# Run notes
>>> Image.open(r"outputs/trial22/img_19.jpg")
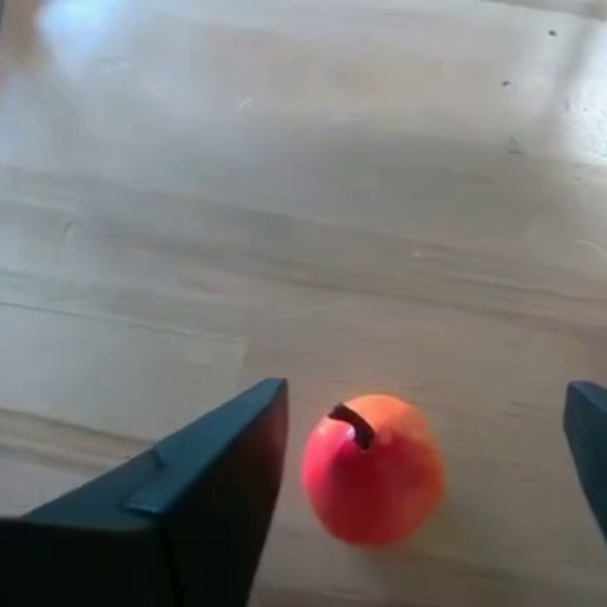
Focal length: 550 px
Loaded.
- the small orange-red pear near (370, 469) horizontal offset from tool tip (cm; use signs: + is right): -1.1
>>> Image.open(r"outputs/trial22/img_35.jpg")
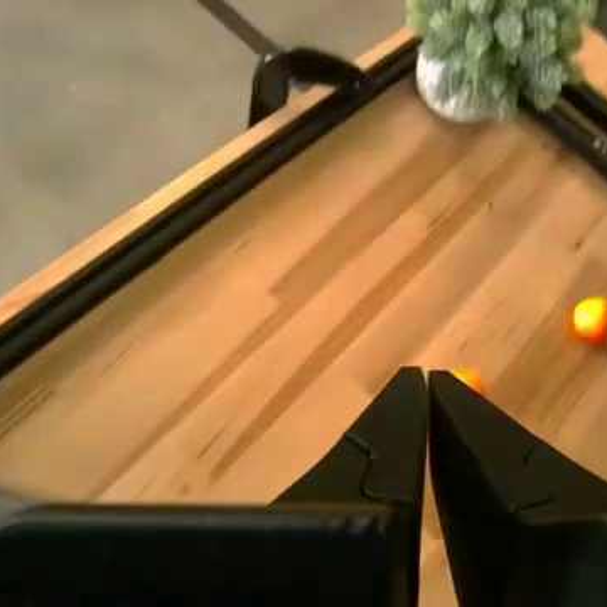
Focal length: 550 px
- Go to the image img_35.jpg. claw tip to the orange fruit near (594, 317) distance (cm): 37.3
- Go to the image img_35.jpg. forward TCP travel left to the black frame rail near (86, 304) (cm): 24.0
